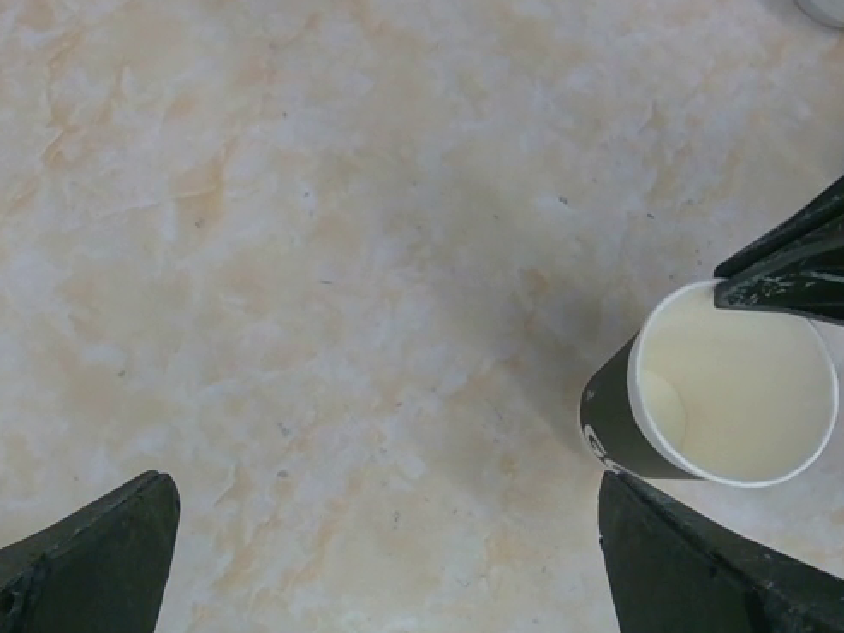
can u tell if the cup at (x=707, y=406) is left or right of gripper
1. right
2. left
1
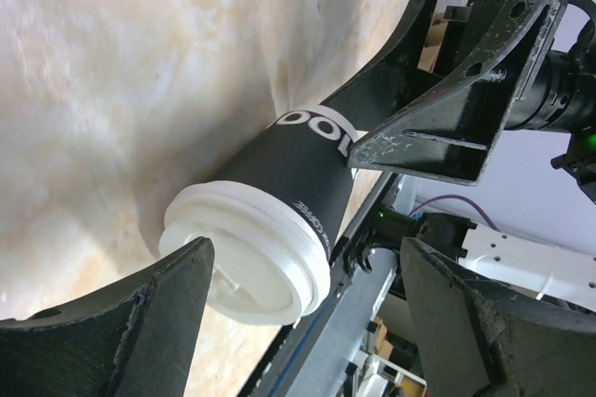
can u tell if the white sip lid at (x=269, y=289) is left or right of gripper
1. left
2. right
1
